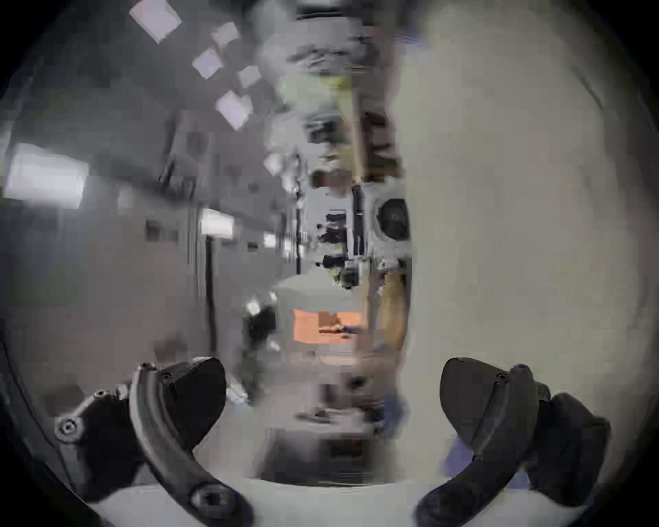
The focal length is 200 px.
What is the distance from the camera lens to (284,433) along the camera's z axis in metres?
3.496

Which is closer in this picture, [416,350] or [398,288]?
[416,350]

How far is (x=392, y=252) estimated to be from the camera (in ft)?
4.689

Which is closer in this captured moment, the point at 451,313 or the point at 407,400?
the point at 451,313

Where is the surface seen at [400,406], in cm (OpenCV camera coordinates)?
(36.0, 72.9, 79.1)

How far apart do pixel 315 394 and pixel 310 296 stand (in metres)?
3.140

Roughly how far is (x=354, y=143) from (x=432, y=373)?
184.0 cm

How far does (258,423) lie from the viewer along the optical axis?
357.8 cm

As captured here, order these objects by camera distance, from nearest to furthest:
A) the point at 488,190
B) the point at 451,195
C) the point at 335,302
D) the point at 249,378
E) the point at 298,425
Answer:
the point at 488,190
the point at 451,195
the point at 298,425
the point at 249,378
the point at 335,302

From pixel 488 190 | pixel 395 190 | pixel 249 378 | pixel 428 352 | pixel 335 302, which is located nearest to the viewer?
pixel 488 190

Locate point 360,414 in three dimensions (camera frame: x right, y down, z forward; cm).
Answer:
(56.0, 274.6, 286.4)

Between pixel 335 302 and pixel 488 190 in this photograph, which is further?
pixel 335 302

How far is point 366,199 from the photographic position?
1.425m

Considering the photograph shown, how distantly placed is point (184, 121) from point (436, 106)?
3.563m

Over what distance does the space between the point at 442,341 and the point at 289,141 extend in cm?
720.4

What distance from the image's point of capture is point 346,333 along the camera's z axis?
3.429 m

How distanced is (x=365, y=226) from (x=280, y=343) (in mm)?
6097

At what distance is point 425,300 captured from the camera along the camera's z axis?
31.65 inches

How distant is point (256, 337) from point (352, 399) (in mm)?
3128

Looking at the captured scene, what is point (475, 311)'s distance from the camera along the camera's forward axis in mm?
437

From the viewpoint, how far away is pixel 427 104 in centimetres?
52.6

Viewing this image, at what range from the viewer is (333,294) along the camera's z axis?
21.024 ft

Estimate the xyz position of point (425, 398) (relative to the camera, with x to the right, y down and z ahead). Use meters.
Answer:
(0.386, 0.543, 0.607)
